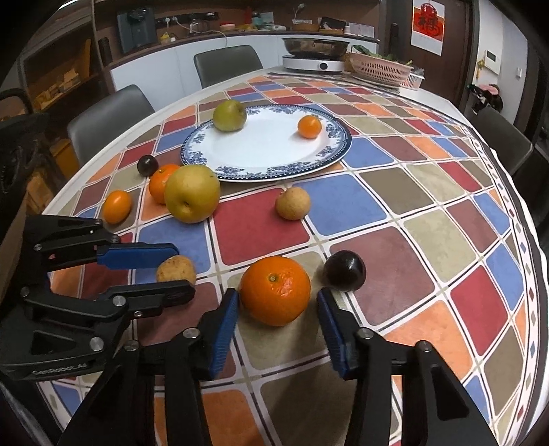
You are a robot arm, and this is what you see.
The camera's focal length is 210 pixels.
**To reach where the blue-rimmed plate near [267, 151] sits, must the large orange near [275, 287] move closer to the camera or farther from the camera?**
farther

**In the frame, is the small orange near [157, 185] to the right or to the left of the large orange near [275, 287]?**
left

**Is the large orange near [275, 287] broader than 20 mm?**
Yes

